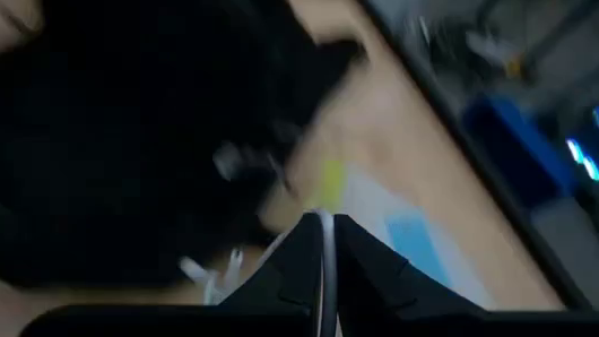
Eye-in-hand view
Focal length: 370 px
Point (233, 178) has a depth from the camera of 0.38 metres.
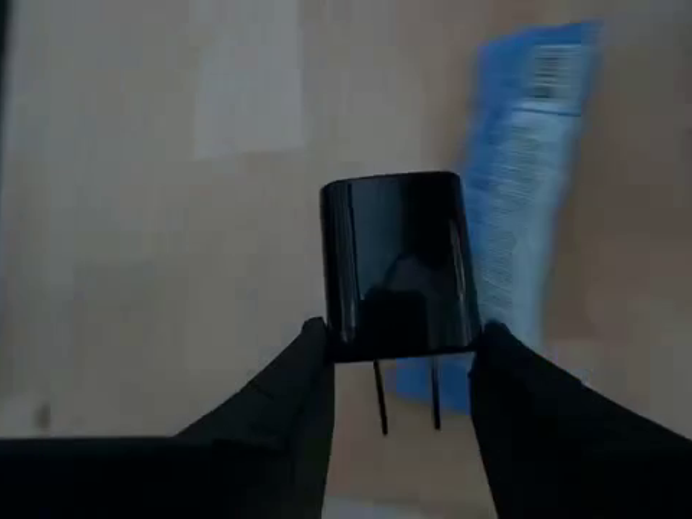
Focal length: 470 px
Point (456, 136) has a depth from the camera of 0.16 metres.
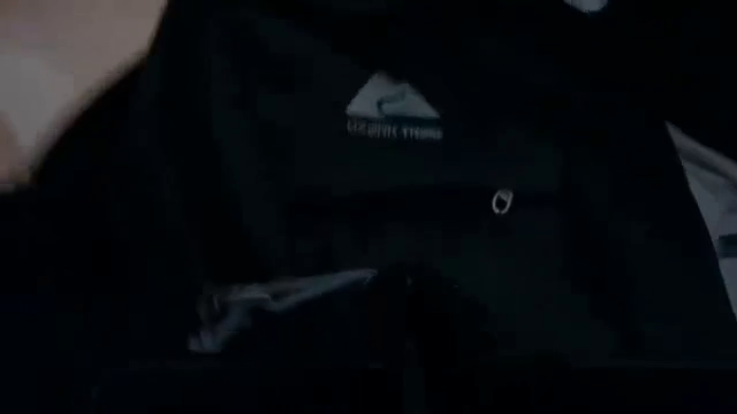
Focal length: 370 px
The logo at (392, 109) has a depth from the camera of 0.22 metres.
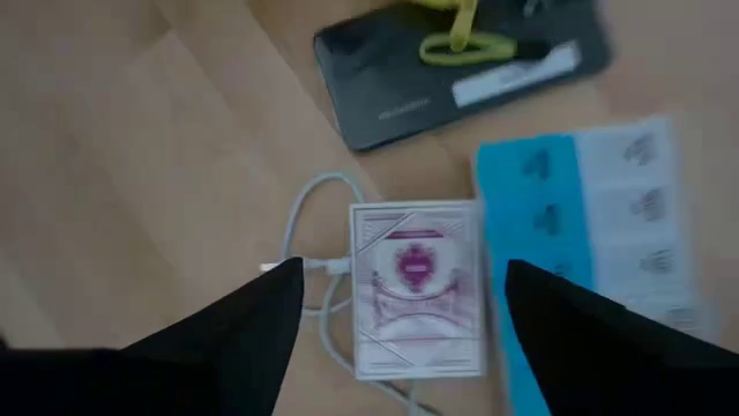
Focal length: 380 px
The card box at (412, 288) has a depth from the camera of 0.19 metres.
